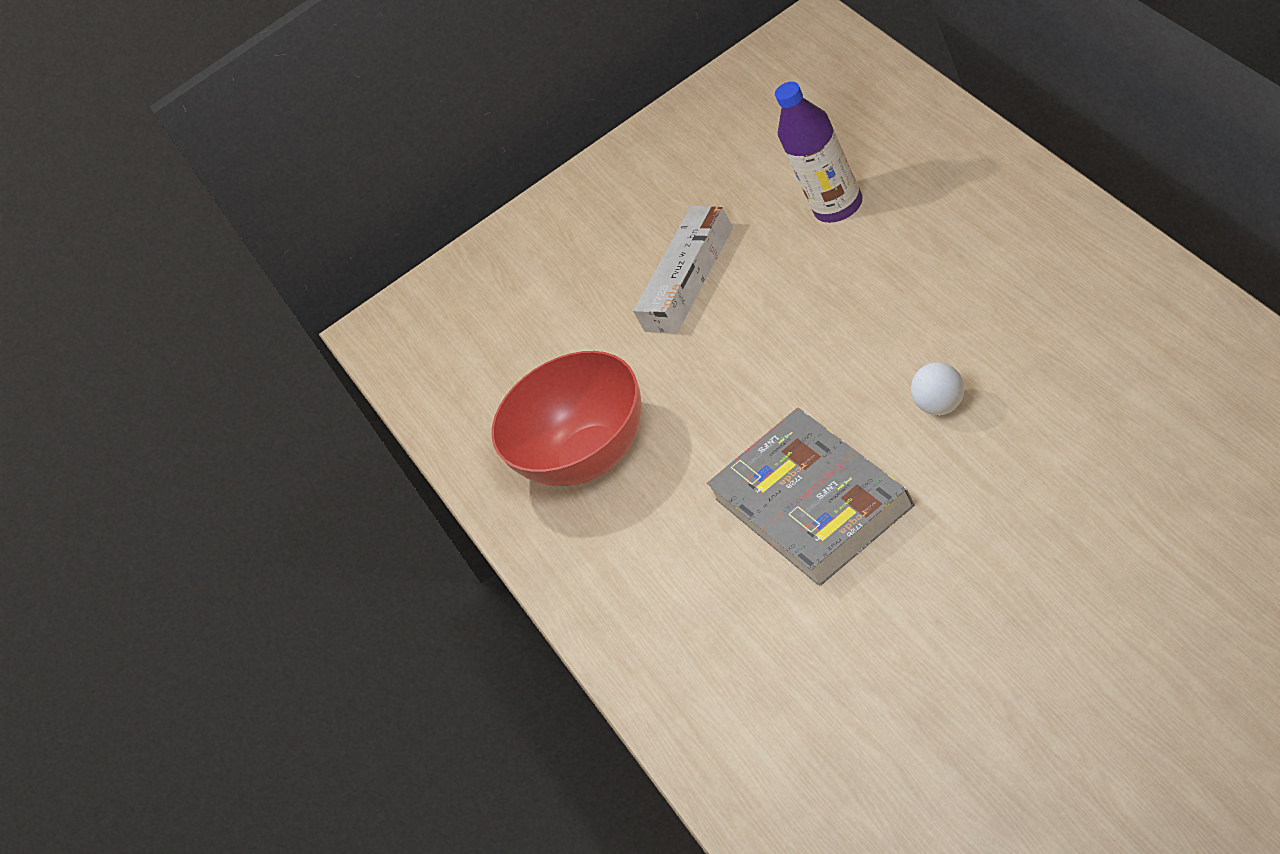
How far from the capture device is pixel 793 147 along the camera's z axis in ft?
9.012

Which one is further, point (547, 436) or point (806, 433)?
point (547, 436)

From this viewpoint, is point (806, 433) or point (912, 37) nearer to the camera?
point (806, 433)

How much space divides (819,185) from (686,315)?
0.219 m

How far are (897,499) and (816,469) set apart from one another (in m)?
0.106

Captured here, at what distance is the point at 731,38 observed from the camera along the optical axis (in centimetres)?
322.9

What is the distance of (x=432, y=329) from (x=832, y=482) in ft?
2.263

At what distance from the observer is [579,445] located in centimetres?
273.2

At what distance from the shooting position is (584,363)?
2.738 m

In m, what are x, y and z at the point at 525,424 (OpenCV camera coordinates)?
(-0.132, -0.003, 2.743)

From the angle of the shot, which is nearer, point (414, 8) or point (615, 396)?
point (615, 396)

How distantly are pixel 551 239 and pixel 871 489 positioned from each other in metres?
0.708

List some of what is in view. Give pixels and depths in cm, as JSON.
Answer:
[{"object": "ball", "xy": [937, 388], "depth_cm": 251.0}, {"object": "book", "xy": [810, 495], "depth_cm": 250.6}]

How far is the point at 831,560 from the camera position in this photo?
2451 mm

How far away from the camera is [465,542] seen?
136.62 inches

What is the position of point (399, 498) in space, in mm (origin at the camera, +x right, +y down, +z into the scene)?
(-377, 112, 3721)

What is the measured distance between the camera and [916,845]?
2201 mm

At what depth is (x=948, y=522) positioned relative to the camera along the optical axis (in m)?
2.447
